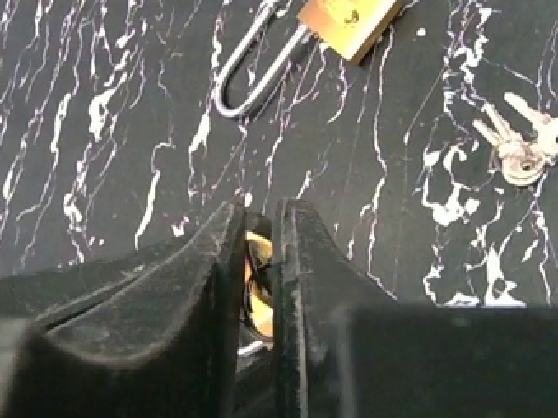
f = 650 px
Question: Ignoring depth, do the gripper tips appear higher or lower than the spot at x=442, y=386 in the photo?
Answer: higher

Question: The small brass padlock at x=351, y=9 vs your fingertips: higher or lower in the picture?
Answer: higher

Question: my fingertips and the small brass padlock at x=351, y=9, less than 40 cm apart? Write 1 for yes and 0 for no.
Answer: 1

